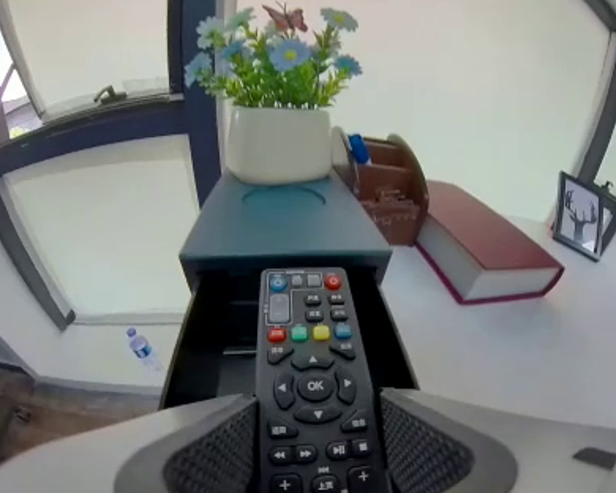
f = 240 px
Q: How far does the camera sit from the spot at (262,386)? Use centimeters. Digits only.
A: 9.2
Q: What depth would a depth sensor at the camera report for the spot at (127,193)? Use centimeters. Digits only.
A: 68.0
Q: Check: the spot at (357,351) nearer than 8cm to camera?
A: No
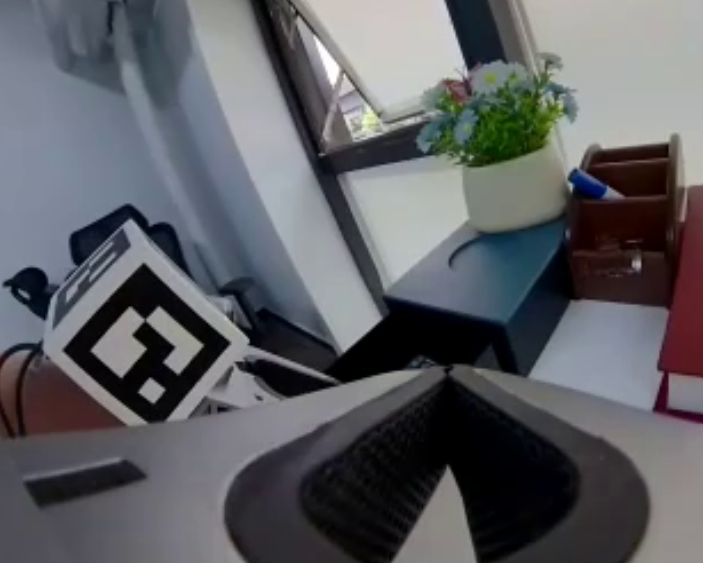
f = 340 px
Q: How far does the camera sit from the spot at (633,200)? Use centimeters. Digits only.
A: 23.9
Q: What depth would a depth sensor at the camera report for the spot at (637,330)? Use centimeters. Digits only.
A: 23.4
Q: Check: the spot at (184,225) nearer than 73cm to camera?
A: No
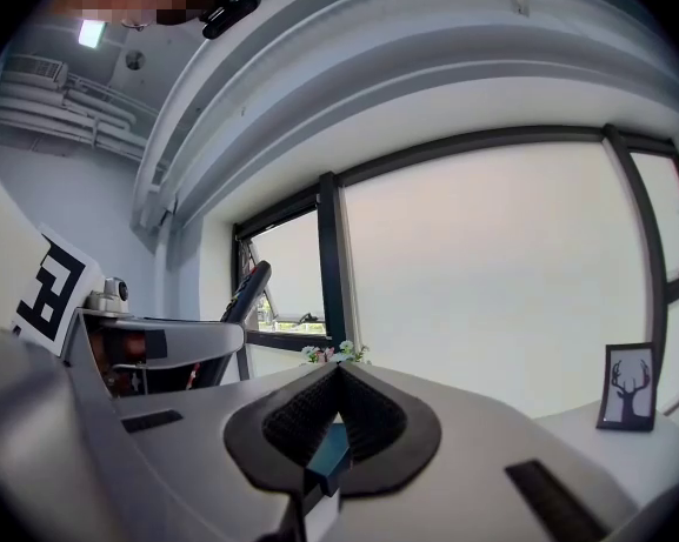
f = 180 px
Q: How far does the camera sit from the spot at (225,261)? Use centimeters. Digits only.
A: 122.9
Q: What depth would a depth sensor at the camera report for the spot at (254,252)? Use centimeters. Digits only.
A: 136.5
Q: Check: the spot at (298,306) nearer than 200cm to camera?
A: Yes
